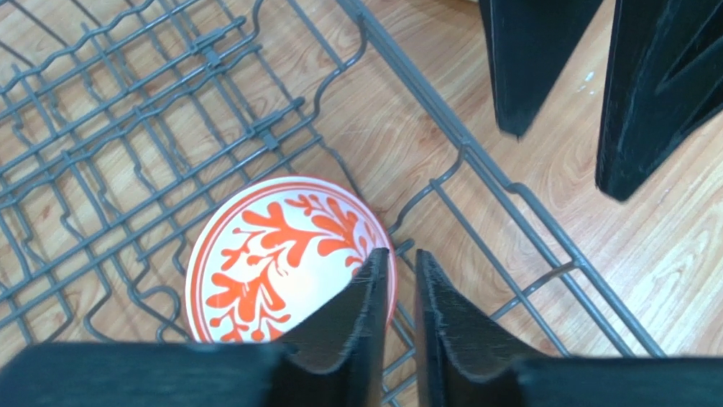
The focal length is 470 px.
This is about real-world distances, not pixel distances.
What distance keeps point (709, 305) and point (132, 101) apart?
0.43m

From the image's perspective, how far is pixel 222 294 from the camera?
27.3 centimetres

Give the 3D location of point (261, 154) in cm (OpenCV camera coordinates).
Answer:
(-7.2, -3.5, 34.7)

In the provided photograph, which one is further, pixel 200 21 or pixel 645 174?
pixel 200 21

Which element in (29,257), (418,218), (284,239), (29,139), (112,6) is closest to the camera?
(284,239)

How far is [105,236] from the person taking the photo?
0.34 meters

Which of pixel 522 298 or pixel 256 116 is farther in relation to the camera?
pixel 256 116

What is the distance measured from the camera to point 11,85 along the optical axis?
1.236 feet

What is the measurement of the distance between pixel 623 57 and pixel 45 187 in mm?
384

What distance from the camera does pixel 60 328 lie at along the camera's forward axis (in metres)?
0.31

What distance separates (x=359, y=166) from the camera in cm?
33.6

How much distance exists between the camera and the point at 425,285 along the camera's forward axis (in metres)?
0.11

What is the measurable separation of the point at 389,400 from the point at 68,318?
0.22 m

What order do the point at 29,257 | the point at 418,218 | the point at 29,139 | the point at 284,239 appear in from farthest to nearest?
the point at 29,139 → the point at 29,257 → the point at 418,218 → the point at 284,239

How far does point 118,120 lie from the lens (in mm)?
362

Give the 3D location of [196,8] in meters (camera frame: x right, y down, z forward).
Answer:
(-0.132, -0.158, 0.390)

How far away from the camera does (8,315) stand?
13.01 inches

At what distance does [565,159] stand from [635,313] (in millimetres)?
114

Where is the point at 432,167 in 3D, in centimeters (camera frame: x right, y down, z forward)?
(5.1, -2.6, 33.0)

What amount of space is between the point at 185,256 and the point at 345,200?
142 millimetres

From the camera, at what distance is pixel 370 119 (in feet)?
1.14

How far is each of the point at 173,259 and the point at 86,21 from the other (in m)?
0.23
